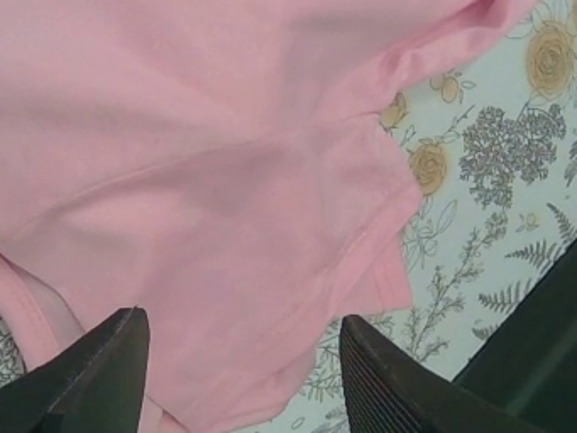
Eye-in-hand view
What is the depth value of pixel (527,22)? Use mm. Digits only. 371
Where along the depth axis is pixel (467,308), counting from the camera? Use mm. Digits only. 381
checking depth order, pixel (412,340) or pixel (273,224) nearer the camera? pixel (273,224)
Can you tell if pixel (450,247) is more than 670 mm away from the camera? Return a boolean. false
